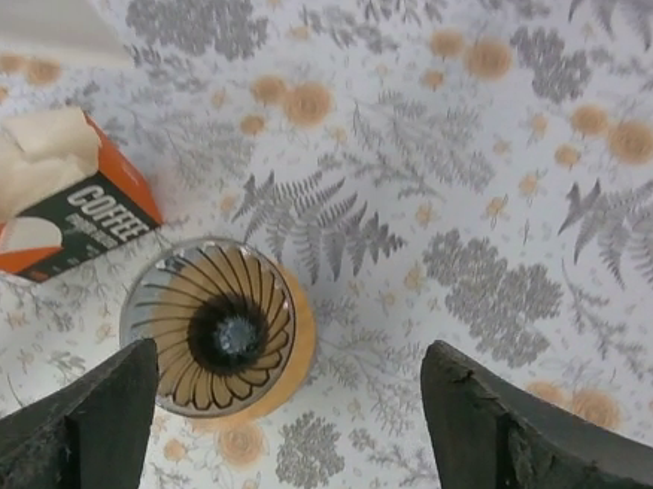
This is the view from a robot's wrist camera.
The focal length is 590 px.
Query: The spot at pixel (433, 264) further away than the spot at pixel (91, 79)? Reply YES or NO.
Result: NO.
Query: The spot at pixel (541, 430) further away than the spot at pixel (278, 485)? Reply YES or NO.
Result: NO.
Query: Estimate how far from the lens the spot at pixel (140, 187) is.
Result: Approx. 20.2 inches.
